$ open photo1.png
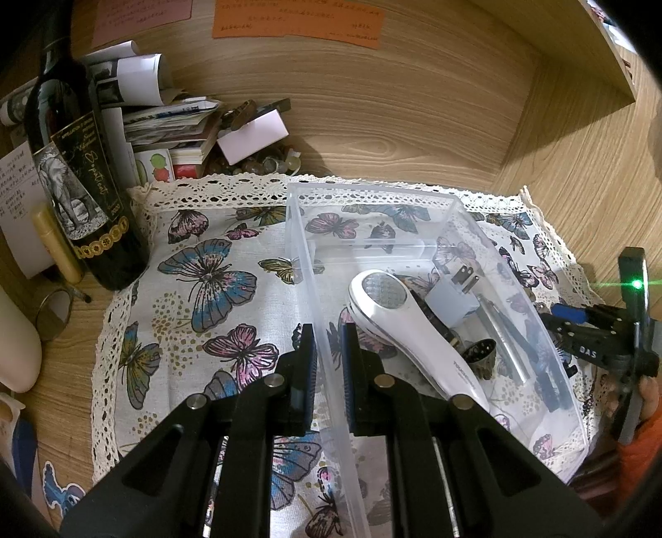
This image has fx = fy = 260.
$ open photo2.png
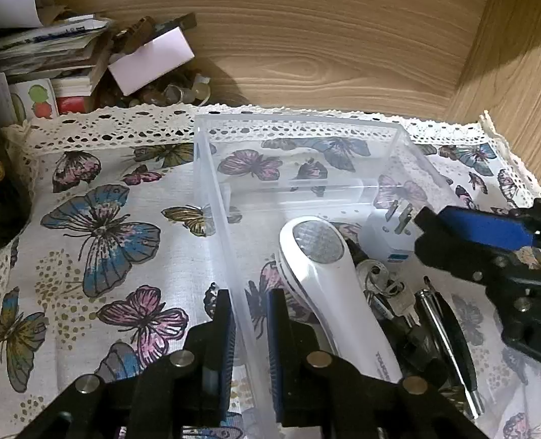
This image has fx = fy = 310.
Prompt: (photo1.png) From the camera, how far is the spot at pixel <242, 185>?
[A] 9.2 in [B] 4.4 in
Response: [A]

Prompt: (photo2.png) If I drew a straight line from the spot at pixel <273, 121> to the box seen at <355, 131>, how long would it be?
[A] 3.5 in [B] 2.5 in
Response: [B]

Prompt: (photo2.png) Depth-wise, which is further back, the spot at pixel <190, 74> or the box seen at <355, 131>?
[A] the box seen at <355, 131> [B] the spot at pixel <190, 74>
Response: [B]

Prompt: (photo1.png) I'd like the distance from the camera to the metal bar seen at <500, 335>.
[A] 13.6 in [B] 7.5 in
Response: [B]

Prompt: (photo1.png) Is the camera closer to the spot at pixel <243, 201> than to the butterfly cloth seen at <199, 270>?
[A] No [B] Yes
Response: [A]

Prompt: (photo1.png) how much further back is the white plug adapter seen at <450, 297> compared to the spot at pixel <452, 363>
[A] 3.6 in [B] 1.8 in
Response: [B]

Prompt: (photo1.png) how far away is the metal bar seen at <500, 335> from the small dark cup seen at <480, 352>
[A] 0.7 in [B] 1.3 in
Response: [B]

